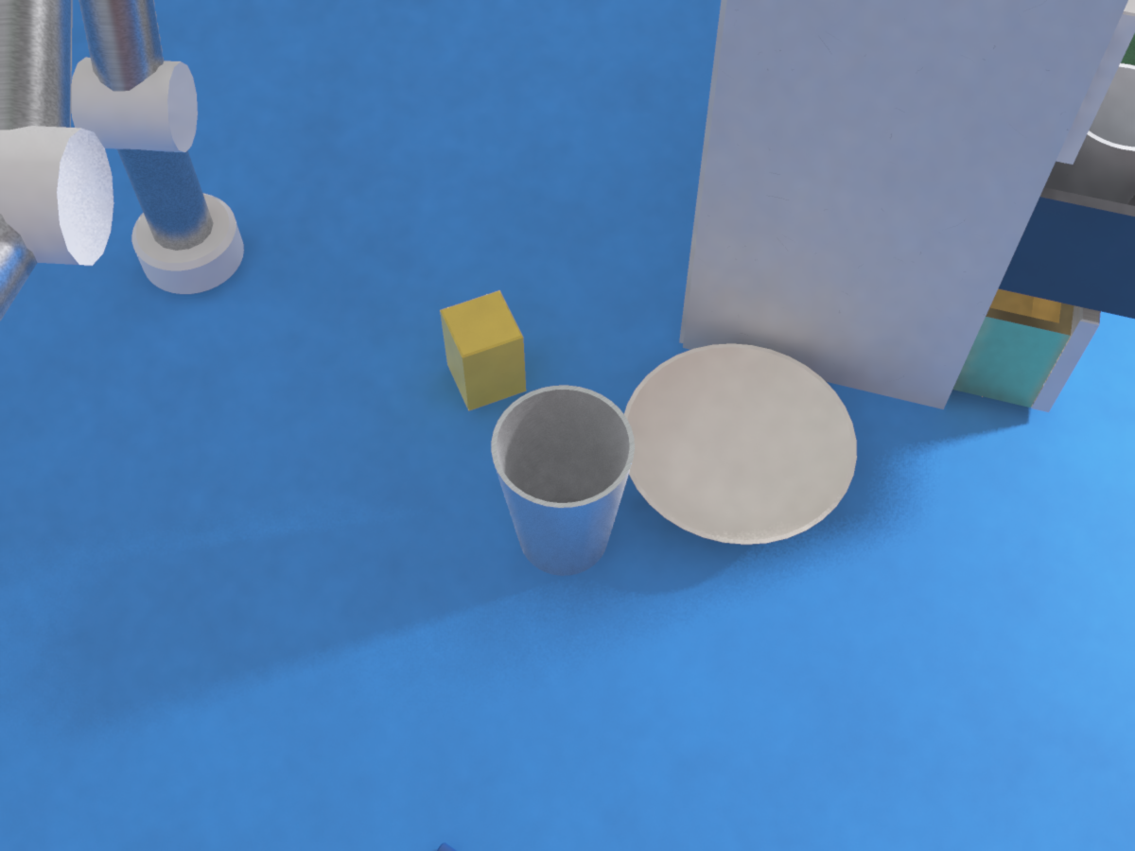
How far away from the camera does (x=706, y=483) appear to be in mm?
863

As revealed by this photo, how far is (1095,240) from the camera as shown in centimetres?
74.7

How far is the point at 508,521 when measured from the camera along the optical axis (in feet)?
2.795

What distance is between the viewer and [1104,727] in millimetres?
776

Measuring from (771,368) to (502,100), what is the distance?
0.348 meters

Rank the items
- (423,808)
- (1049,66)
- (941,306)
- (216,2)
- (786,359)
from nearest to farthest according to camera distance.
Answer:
(1049,66)
(423,808)
(941,306)
(786,359)
(216,2)

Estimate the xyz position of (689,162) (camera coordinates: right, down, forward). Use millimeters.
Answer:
(98, -211, 1025)

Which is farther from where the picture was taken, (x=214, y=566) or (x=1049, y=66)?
(x=214, y=566)

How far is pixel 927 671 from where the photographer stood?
795 mm

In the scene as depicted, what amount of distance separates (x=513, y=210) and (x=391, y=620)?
1.154 ft

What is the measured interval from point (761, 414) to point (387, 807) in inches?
14.26

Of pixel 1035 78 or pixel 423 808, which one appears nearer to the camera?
pixel 1035 78

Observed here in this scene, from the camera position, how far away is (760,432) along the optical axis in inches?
34.81

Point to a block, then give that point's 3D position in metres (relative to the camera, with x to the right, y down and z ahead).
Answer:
(484, 350), at (-0.055, -0.050, 0.846)

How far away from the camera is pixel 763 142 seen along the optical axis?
741 mm

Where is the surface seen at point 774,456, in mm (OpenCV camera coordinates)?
(141, 21, 874)

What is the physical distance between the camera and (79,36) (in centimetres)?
110.5

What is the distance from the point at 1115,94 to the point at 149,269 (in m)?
0.670
